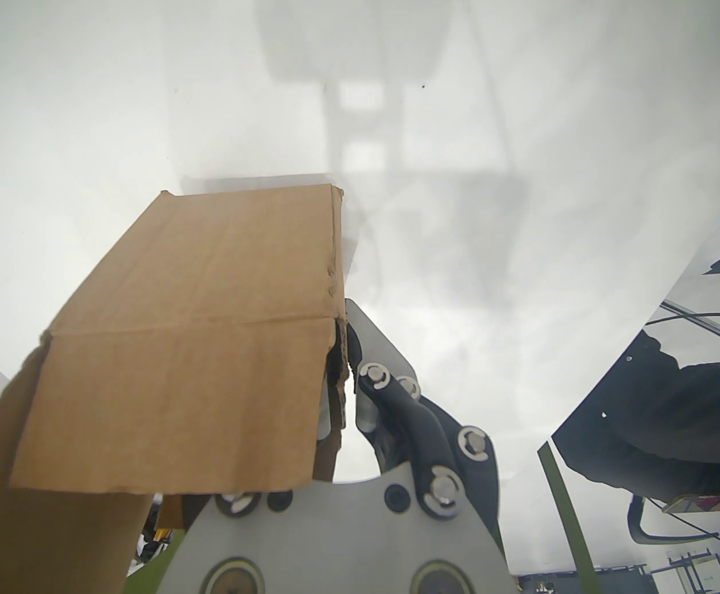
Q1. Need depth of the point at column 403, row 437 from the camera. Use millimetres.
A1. approximately 73 millimetres

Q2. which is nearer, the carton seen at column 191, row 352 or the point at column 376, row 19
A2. the carton seen at column 191, row 352

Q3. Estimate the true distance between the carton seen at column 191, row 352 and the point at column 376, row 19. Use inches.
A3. approximately 5.1 inches

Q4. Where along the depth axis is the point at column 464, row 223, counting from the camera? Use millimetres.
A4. approximately 147 millimetres

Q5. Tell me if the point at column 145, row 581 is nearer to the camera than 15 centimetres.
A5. no

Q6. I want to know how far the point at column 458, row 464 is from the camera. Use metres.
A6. approximately 0.069 metres

